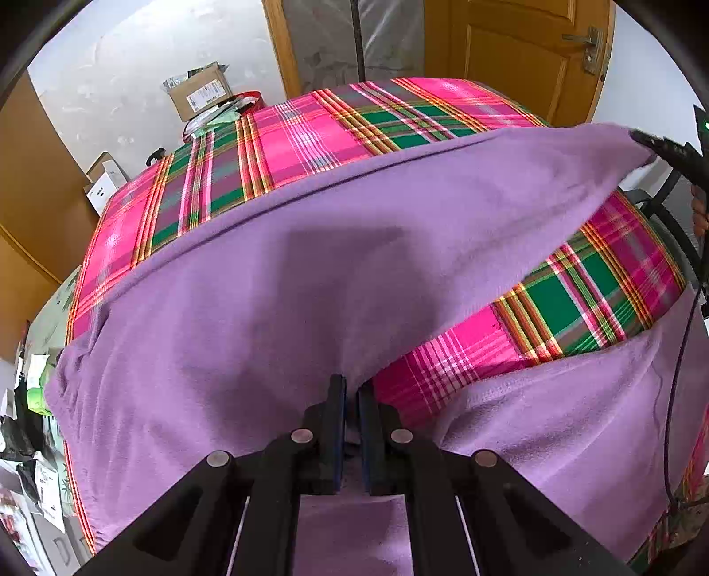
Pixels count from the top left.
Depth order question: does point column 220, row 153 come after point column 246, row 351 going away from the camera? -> yes
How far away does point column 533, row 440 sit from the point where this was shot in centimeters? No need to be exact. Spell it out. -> eleven centimetres
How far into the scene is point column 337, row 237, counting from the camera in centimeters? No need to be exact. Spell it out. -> eighteen centimetres
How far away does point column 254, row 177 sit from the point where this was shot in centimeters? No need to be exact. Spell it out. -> twenty-four centimetres
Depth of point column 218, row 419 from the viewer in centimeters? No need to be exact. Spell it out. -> thirteen centimetres
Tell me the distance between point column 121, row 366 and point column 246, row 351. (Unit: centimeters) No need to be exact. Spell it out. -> twelve centimetres
